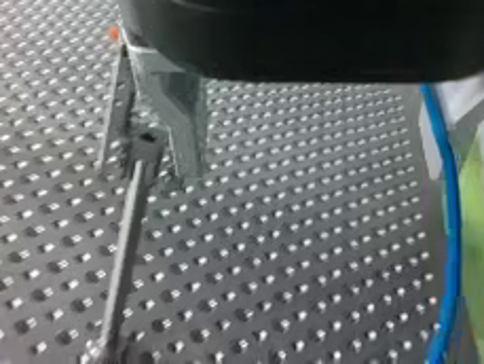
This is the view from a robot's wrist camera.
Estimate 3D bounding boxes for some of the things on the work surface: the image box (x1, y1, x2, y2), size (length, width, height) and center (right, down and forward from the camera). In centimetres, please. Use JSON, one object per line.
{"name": "metal rod", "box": [99, 161, 150, 358], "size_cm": [0.9, 0.5, 10.4], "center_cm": [-5.0, 3.9, 27.7]}

